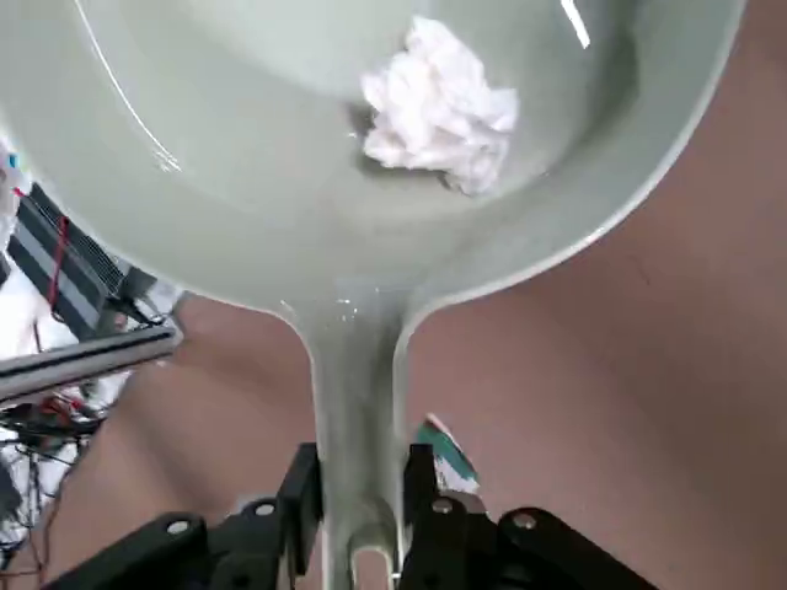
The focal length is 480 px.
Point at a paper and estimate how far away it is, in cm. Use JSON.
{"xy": [440, 119], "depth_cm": 17.5}
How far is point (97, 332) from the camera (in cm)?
70.4
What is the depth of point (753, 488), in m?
0.400
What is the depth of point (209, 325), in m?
0.665
